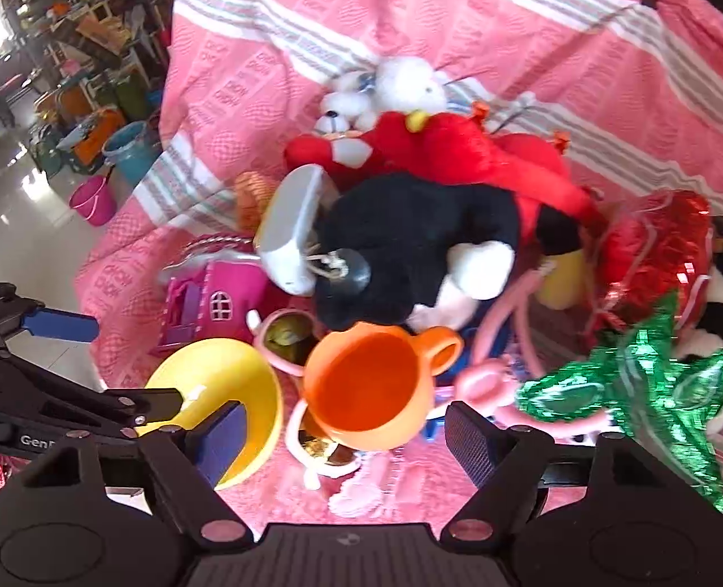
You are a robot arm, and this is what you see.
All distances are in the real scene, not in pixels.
How distant is pixel (205, 156) from pixel (157, 362)? about 22.2 centimetres
How distant is pixel (361, 158) from pixel (112, 154)? about 162.6 centimetres
How distant is pixel (504, 79) from pixel (60, 413)? about 53.1 centimetres
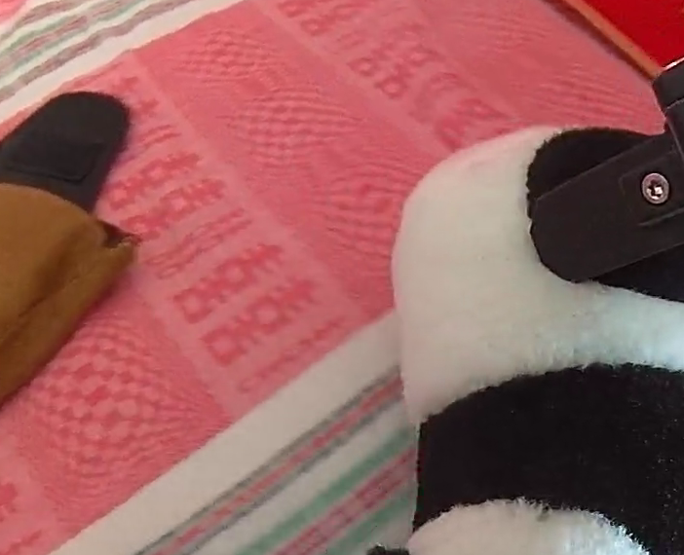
How distant is pixel (163, 398) from pixel (324, 393)? about 4.8 centimetres
How distant is pixel (198, 329) from pixel (375, 273)? about 5.8 centimetres
How distant is pixel (80, 199) from pixel (211, 87)? about 7.0 centimetres
